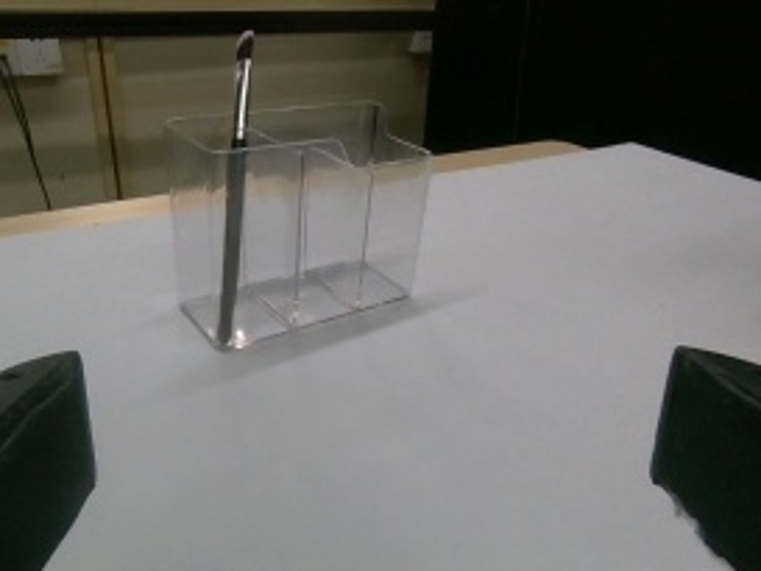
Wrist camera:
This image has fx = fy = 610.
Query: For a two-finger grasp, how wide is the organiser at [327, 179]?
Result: About 0.133 m
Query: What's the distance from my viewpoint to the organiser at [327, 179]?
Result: About 0.282 m
